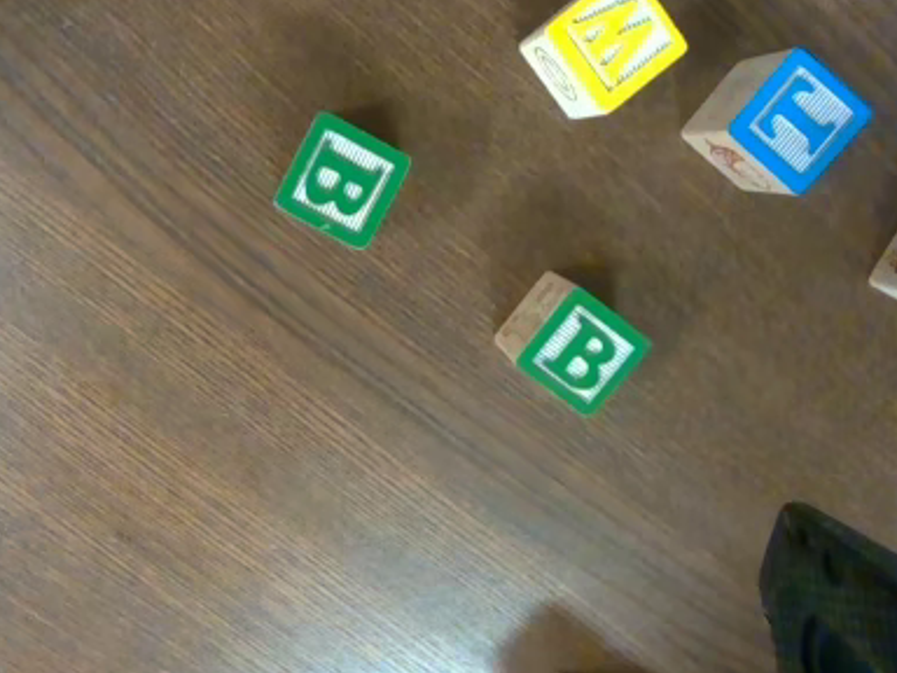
Looking at this image, is the block near x=781, y=118 too wide for a gripper whose fingers open to 6.6 centimeters? (Y/N)
N
camera fixed. does the block near x=781, y=118 move left or right to get centred horizontally?
left
